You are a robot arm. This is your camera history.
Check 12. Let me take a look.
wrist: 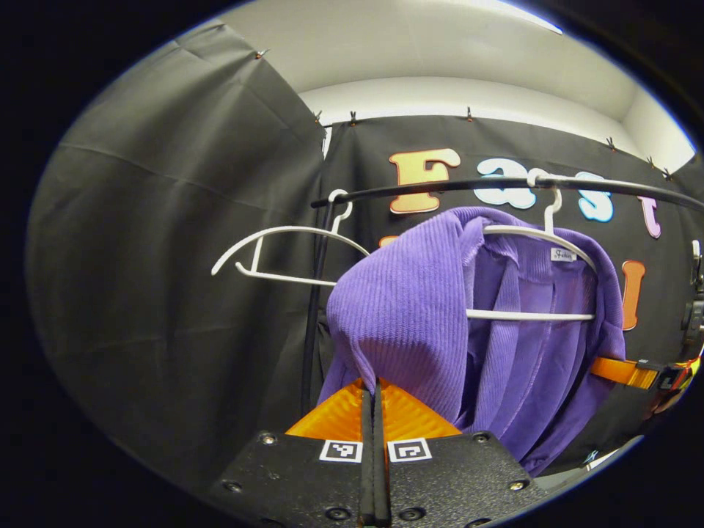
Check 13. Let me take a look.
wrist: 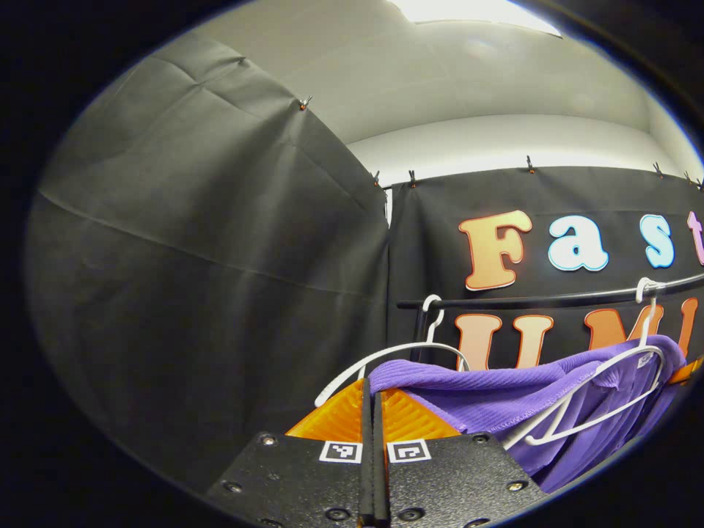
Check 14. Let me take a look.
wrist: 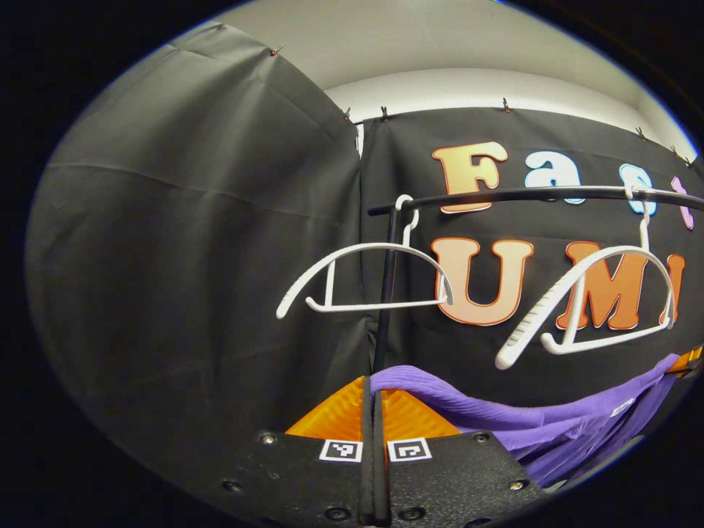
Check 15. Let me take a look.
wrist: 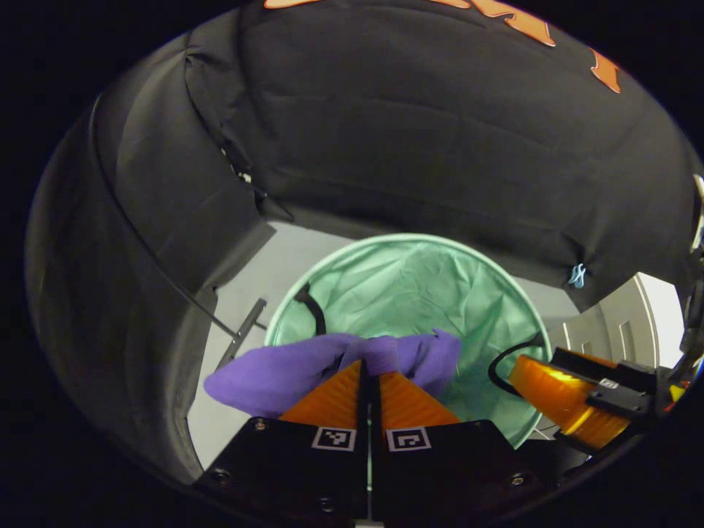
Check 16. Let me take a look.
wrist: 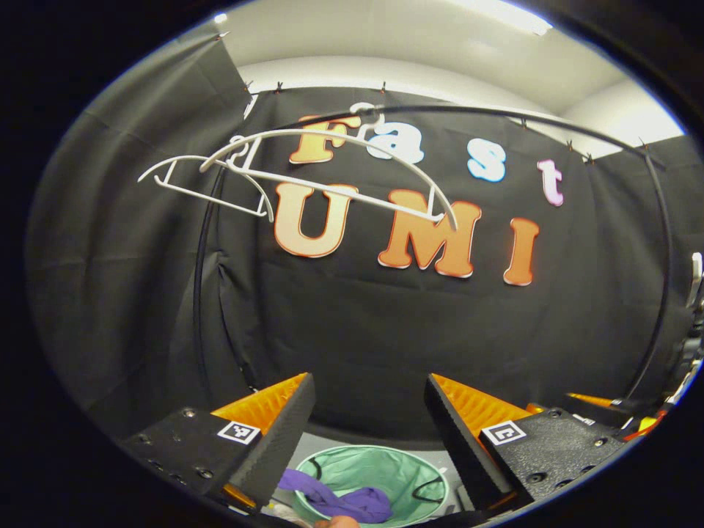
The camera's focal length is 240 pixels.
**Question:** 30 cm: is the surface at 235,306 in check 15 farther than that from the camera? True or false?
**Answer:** true

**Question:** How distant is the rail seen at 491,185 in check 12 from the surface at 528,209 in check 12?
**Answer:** about 55.9 cm

